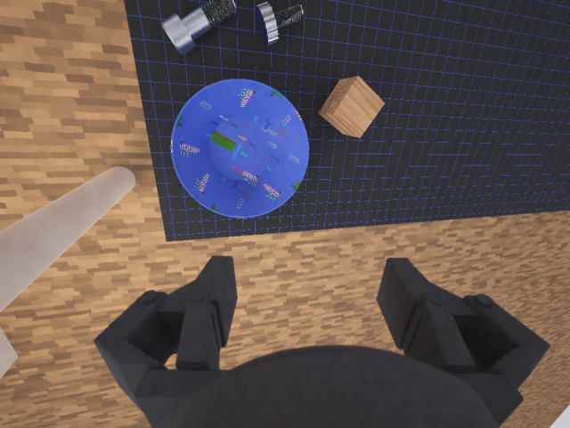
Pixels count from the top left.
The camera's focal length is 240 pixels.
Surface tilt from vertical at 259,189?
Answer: Approx. 42 deg.
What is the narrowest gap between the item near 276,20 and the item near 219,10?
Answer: Approx. 16 millimetres.
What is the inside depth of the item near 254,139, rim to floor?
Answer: Approx. 35 millimetres.
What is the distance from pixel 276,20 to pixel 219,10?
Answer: Approx. 47 millimetres.
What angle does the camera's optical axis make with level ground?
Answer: Approx. 62 deg.
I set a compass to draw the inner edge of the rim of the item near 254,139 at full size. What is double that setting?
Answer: Approx. 125 millimetres.
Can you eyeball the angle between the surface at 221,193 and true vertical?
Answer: Approx. 41 deg.
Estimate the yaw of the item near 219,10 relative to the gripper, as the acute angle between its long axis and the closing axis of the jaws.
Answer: Approx. 30 deg.
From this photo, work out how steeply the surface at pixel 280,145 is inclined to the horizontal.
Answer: Approx. 47 deg.
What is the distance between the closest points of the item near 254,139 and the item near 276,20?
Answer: Approx. 39 millimetres.
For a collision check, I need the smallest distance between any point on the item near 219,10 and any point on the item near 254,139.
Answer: Approx. 37 millimetres.
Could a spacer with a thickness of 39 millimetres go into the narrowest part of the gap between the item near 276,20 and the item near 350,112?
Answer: Yes.
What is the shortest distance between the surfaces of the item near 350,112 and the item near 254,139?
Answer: Approx. 30 millimetres.
